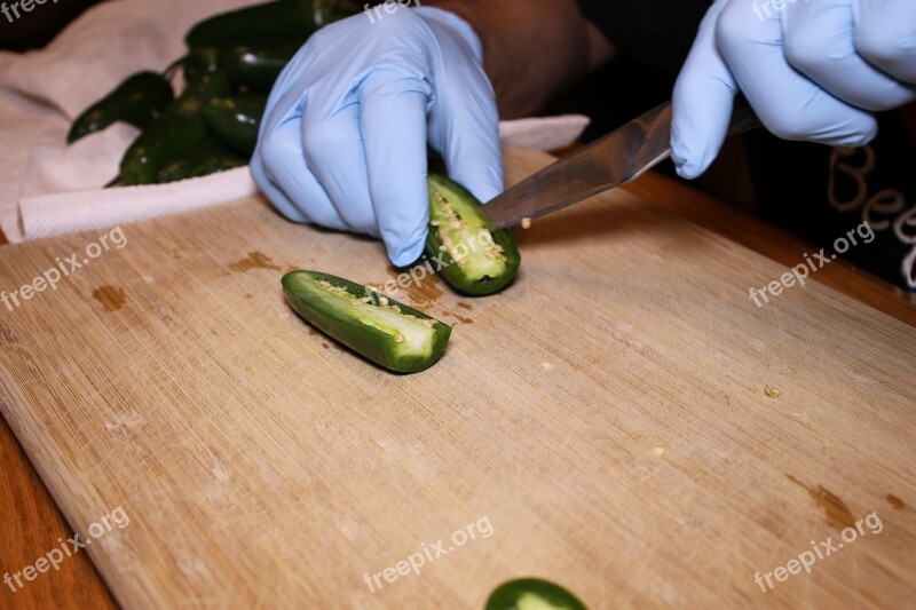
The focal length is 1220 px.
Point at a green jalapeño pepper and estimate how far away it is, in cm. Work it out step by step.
Pixel: (368, 321)
Edges: (283, 282), (441, 355)
Size in pixels = sqrt((441 - 283)**2 + (355 - 282)**2) = 174 px
Physical size ~ 6.9 cm
Distance from the camera = focal length * physical size / size in pixels = 1220 * 6.9 / 174 = 48.4 cm
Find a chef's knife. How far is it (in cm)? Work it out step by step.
Pixel: (599, 166)
Edges: (487, 214), (743, 102)
Size in pixels = sqrt((743 - 487)**2 + (214 - 102)**2) = 279 px
Physical size ~ 11.6 cm
Distance from the camera = focal length * physical size / size in pixels = 1220 * 11.6 / 279 = 50.7 cm
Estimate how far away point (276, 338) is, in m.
0.502
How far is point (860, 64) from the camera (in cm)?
45.4
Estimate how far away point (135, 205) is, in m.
0.584
